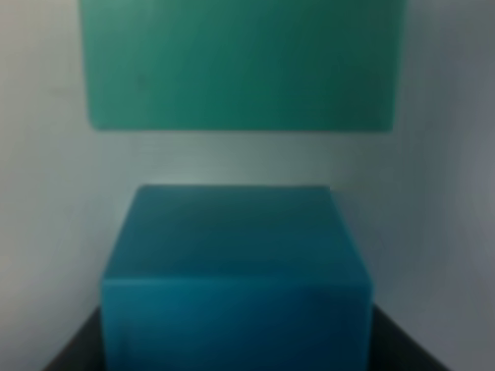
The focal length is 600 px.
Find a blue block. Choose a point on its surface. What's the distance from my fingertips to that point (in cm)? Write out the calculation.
Where the fingertips would meet: at (218, 327), depth ≈ 12.0 cm
Blue block: at (238, 288), depth ≈ 9.6 cm
Forward = object depth − fingertip depth = 9.6 − 12.0 = -2.4 cm
Right of the fingertips ≈ 0.3 cm
Down from the fingertips ≈ -1.2 cm
Straight-line distance = √(forward² + right² + down²) = √((-2.4)² + 0.3² + (-1.2)²) = 2.7 cm
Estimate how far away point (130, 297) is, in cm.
9.7
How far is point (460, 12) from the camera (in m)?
0.106
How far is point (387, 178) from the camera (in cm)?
11.8
